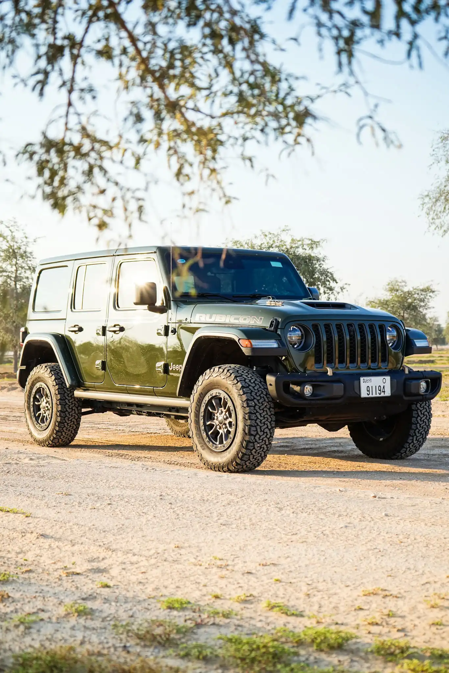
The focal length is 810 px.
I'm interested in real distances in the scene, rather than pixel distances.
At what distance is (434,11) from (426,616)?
275cm

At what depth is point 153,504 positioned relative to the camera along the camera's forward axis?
5918 mm

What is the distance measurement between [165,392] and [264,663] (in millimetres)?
5699

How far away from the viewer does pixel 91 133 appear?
14.2 ft

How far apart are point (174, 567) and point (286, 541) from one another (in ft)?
2.74

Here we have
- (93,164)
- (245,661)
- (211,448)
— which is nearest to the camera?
(245,661)

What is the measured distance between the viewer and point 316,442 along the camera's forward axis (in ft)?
35.1

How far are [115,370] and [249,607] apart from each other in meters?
5.87

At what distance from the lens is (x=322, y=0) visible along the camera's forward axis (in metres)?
3.83

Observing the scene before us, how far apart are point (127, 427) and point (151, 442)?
1967mm

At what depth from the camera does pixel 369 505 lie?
583cm

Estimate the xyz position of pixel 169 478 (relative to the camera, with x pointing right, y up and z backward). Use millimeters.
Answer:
(-487, -1252, -7109)

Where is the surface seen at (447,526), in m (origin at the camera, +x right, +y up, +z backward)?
(1.43, -1.22, -5.14)

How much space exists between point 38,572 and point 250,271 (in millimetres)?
5374

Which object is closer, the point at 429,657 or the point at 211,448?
the point at 429,657

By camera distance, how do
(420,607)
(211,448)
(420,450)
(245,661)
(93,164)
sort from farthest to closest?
1. (420,450)
2. (211,448)
3. (93,164)
4. (420,607)
5. (245,661)

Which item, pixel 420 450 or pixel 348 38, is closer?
pixel 348 38

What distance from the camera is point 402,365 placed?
28.2 feet

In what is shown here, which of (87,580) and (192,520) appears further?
(192,520)

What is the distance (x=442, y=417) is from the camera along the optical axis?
13.6 metres

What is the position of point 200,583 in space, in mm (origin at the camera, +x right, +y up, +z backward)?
(-119, -1228, -4012)

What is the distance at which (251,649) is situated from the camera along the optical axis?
312 centimetres

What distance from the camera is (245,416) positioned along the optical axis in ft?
24.1
